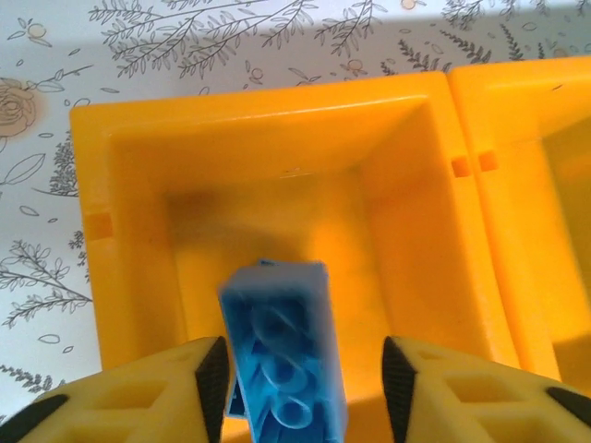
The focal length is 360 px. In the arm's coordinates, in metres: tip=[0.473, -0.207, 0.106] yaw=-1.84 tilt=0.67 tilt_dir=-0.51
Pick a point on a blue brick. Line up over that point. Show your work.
Blue brick: pixel (287, 361)
Going straight down, the gripper lands at: (290, 340)
Gap right in the image ≈ 0.000 m
Gap up in the image ≈ -0.007 m
Image right, in the arm's axes = (cos(yaw), sin(yaw)) = (cos(-1.84), sin(-1.84)) = (-0.266, -0.964)
Image up, in the arm's axes = (-sin(yaw), cos(yaw)) = (0.964, -0.266)
Move = gap right * image right + gap up * image up = 0.000 * (-0.266, -0.964) + (-0.007) * (0.964, -0.266) = (-0.007, 0.002) m
New position = tip + move = (0.473, -0.207) + (-0.007, 0.002) = (0.466, -0.205) m
Length of the move = sqrt((-0.007)^2 + 0.002^2) = 0.007 m
Lined up before the move (within 0.02 m)? 0.007 < 0.02, so yes
